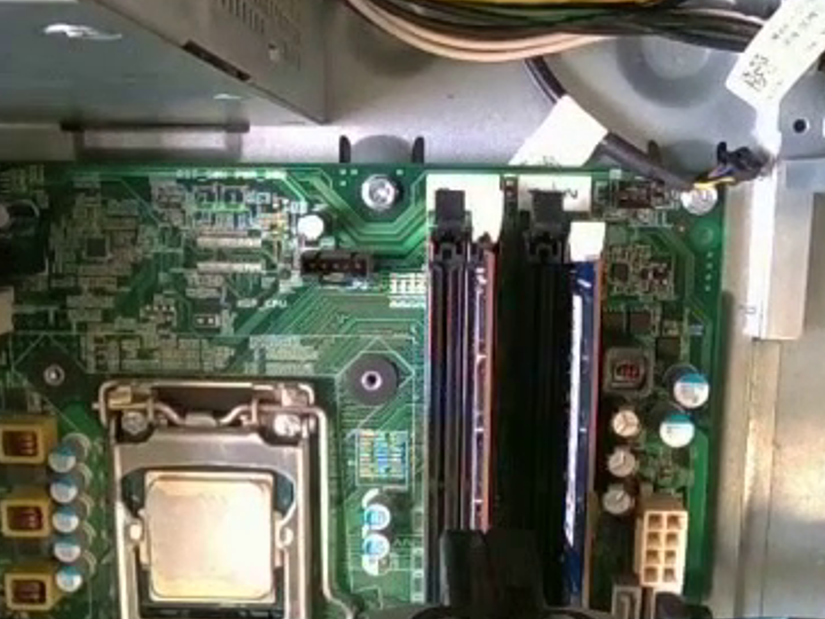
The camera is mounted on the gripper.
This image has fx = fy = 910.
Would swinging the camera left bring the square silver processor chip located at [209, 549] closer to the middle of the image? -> yes
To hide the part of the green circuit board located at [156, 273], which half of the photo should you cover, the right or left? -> left
